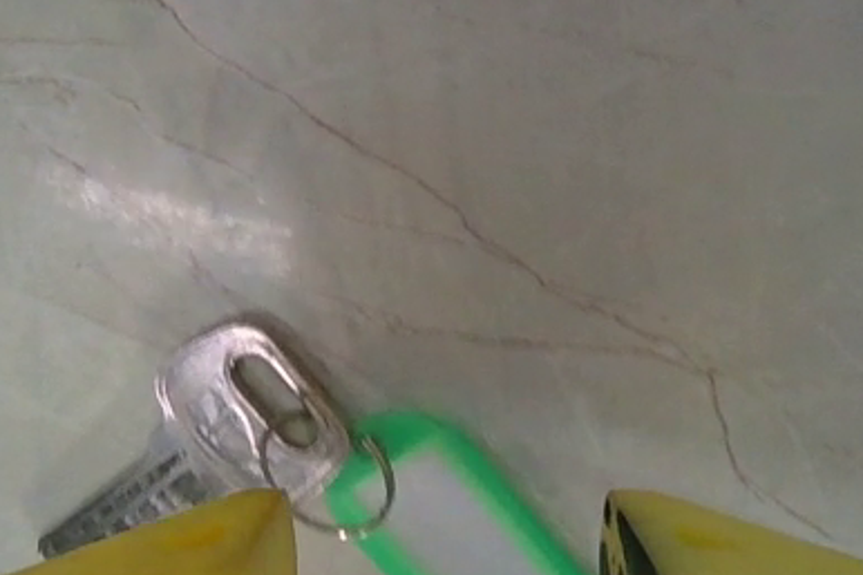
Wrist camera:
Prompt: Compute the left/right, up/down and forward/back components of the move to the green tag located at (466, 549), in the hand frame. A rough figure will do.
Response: right: 3 mm, down: 19 mm, forward: 15 mm

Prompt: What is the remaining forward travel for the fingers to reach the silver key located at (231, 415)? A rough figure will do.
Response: 22 mm

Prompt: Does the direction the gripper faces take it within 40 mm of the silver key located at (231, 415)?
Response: yes

